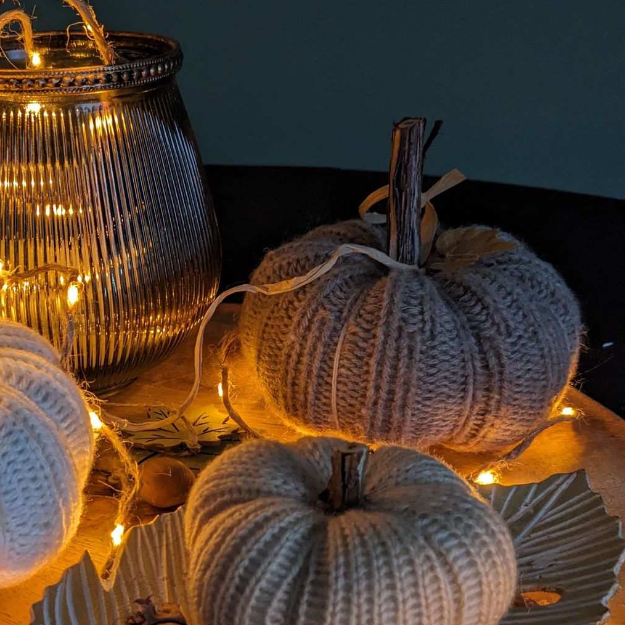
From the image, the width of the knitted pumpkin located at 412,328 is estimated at 12 centimetres.
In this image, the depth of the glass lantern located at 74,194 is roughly 62 centimetres.
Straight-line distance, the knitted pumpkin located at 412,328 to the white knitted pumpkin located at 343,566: 15 centimetres.
